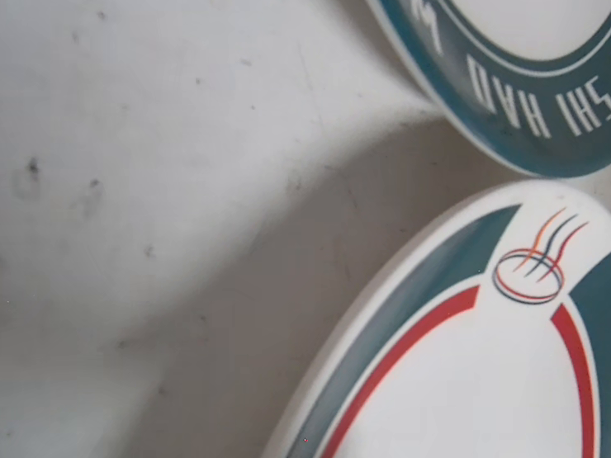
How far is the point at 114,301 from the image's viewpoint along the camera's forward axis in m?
0.079

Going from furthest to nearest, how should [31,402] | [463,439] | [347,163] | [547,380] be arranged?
1. [547,380]
2. [463,439]
3. [347,163]
4. [31,402]

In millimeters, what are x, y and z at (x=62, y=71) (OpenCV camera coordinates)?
(-30, -18, 73)

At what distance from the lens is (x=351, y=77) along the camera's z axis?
0.102 m

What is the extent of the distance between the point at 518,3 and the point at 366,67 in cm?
5.0

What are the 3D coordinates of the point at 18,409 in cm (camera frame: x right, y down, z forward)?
(-3.8, 2.3, 7.2)

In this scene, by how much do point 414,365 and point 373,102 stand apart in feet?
0.161

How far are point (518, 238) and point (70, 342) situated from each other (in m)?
0.093

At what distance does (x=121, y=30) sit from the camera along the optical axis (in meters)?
0.077

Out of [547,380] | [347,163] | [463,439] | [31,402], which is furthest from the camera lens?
[547,380]

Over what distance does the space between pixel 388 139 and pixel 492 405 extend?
2.75 inches

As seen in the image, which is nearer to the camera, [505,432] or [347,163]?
[347,163]

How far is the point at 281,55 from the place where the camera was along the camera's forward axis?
92mm

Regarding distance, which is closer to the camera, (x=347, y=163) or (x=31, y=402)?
(x=31, y=402)

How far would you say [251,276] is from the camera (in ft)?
0.299

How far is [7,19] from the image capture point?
0.069m

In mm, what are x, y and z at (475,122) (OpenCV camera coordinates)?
(30, -17, 100)

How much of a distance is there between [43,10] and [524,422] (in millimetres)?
140

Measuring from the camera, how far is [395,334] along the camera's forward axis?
4.01 inches

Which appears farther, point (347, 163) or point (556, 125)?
point (556, 125)

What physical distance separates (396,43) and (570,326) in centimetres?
10.3

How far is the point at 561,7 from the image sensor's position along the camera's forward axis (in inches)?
5.67

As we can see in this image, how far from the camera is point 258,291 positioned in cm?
9.3
